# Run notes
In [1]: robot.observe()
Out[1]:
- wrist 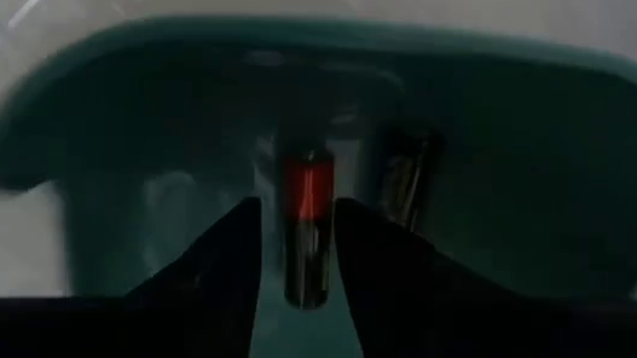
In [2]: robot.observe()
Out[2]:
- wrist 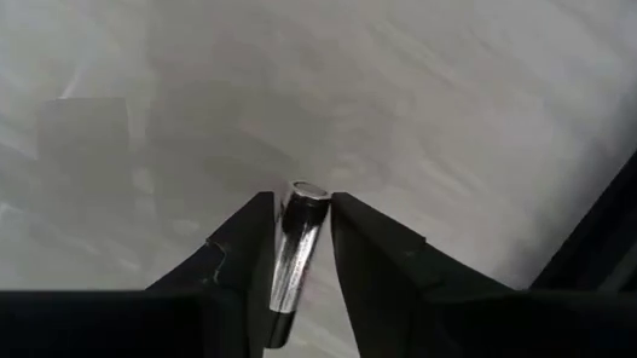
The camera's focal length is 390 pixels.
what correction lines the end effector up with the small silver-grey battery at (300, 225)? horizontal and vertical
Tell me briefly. Go 0.1 cm left and 0.5 cm down.
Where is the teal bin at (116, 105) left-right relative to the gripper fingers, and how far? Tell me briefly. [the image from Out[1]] Probably 5.1 cm left.
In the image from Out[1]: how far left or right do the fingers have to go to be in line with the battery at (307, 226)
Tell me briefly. Just about 0.2 cm right.
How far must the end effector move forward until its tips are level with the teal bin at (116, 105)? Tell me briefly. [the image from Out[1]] Around 0.9 cm to go.
